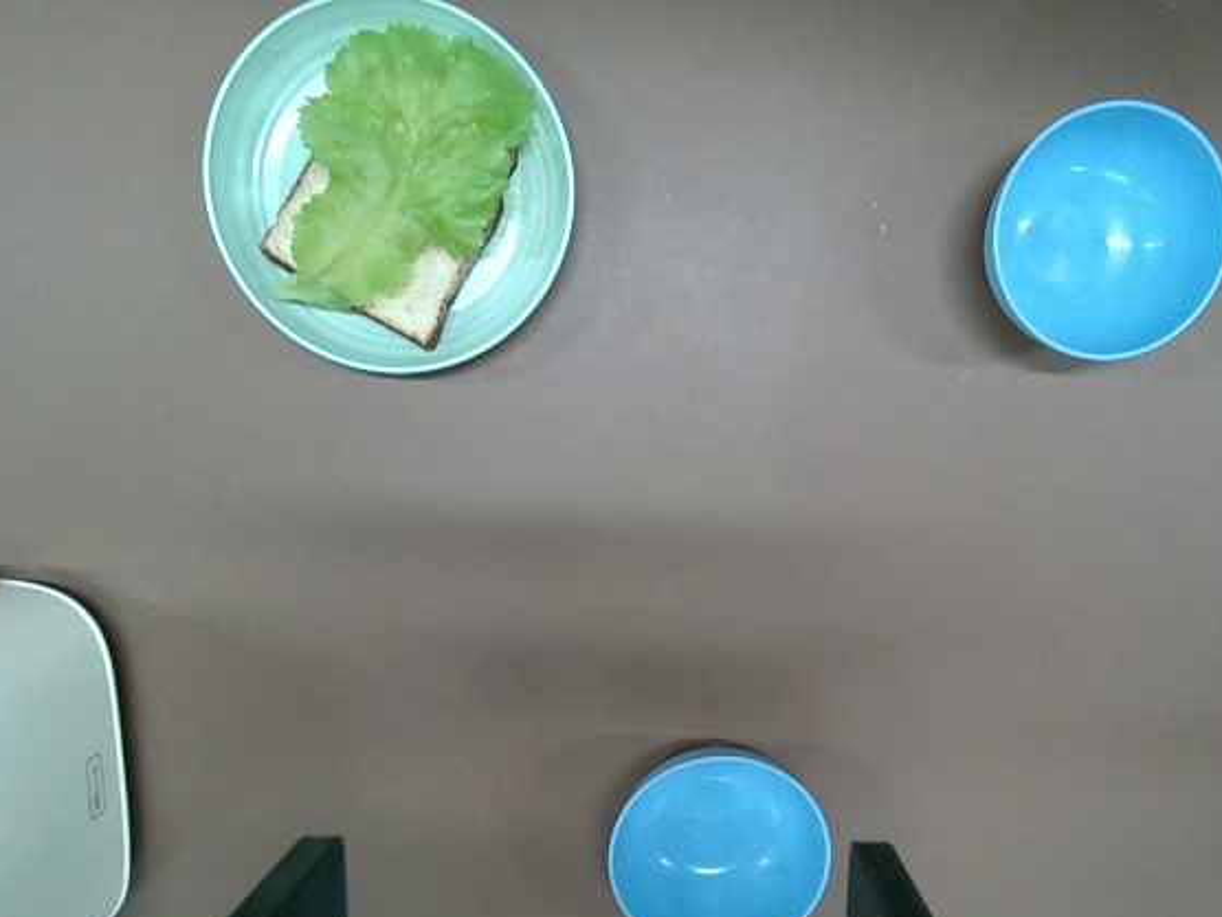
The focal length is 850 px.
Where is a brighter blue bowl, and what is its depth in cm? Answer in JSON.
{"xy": [1111, 231], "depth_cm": 49.7}
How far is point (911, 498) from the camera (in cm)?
53.2
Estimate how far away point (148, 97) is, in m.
0.471
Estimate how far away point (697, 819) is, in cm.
55.6
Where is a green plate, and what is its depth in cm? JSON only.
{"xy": [242, 100], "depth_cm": 46.0}
